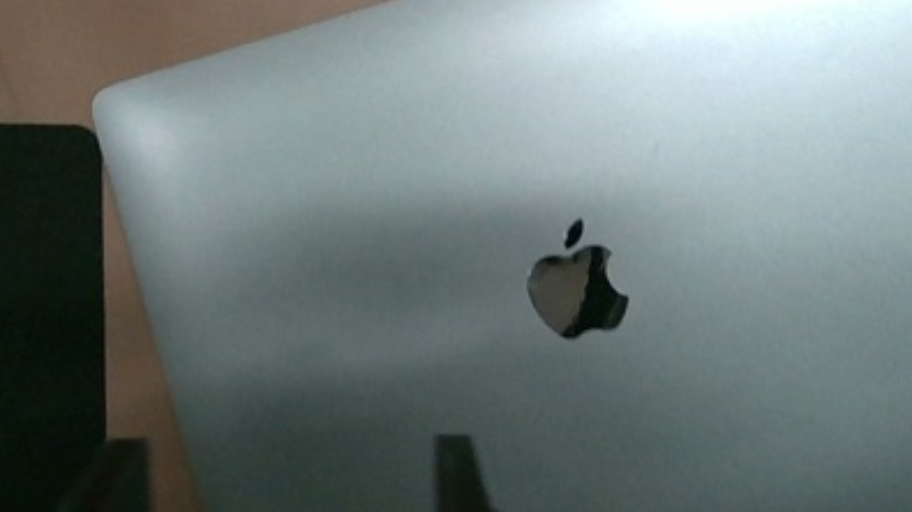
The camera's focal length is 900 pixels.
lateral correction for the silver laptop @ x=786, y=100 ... right
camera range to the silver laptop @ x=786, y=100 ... 27.6 cm
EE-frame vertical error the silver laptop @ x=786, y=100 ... 6.6 cm up
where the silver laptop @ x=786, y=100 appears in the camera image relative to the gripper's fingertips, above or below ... above
